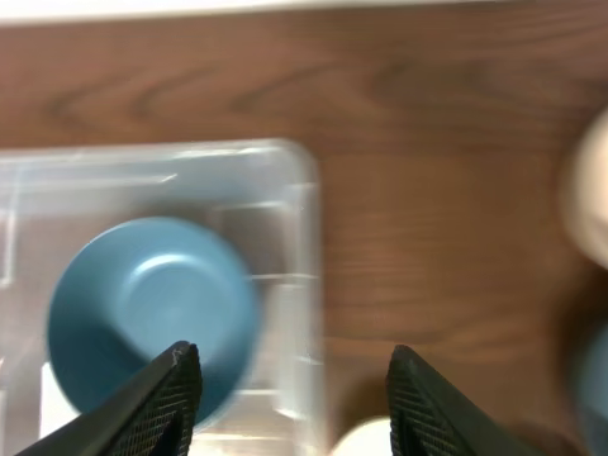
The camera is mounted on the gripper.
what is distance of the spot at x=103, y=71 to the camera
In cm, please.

41.8

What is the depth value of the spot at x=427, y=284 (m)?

0.384

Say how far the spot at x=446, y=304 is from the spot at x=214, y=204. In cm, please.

23.4

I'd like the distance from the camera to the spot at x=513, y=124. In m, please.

0.401

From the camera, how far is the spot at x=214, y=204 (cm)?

38.8

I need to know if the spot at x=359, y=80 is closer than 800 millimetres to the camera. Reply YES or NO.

YES

